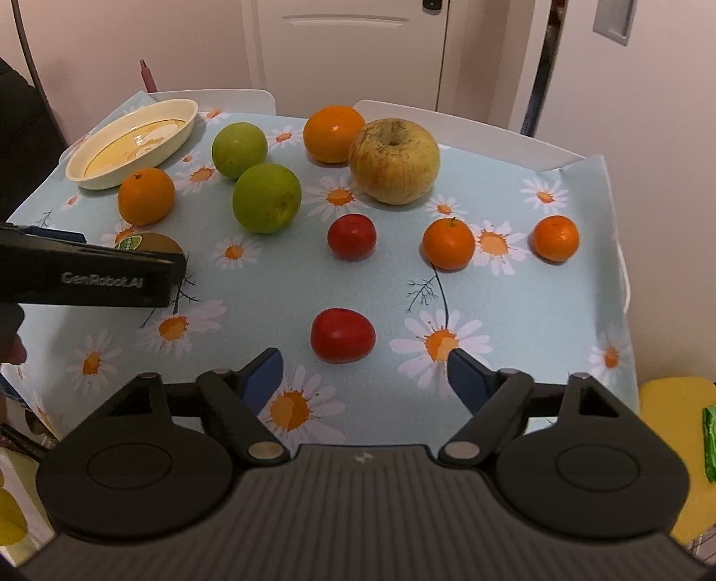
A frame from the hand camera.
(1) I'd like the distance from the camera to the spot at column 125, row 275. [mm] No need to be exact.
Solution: 116 millimetres
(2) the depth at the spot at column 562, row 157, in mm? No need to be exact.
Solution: 292 millimetres
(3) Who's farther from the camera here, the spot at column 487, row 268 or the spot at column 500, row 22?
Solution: the spot at column 500, row 22
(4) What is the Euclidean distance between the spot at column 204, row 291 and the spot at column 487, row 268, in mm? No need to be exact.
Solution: 205 millimetres
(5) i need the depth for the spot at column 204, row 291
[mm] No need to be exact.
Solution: 216 millimetres
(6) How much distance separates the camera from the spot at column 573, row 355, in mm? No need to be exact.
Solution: 187 millimetres
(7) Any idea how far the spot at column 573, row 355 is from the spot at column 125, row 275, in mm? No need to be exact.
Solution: 258 millimetres
